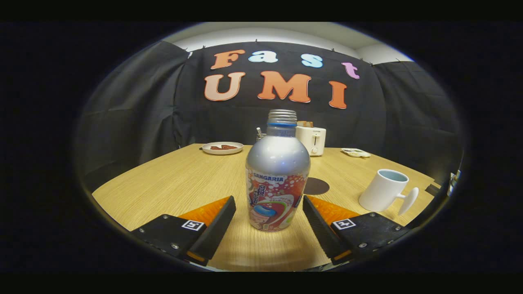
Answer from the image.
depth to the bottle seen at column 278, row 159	4.3 inches
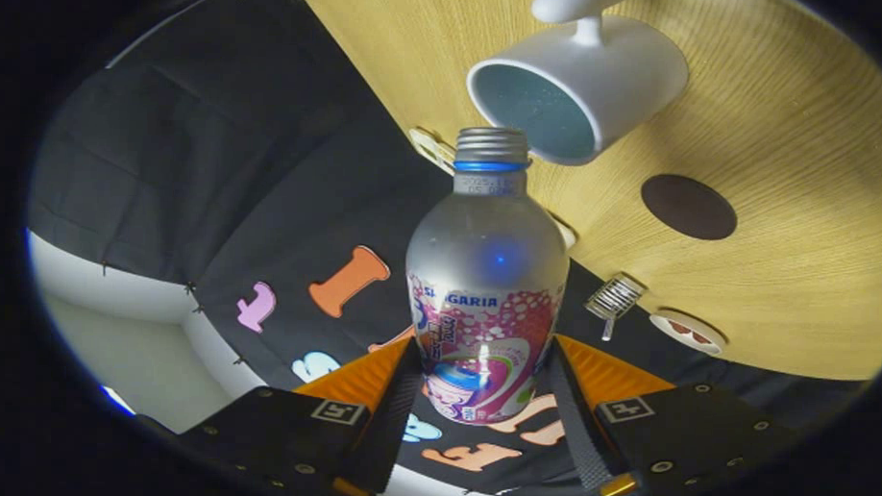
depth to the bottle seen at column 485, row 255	3.6 inches
